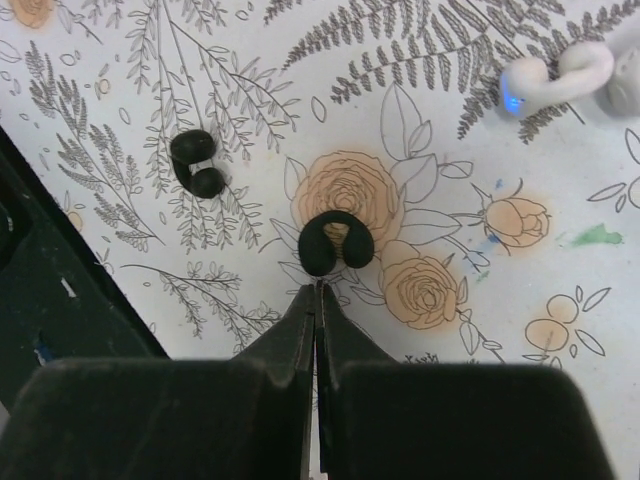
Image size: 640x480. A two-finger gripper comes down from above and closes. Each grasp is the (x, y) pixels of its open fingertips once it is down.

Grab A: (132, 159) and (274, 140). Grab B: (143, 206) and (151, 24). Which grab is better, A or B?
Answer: A

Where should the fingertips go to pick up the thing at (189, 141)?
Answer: [[189, 93], [221, 235]]

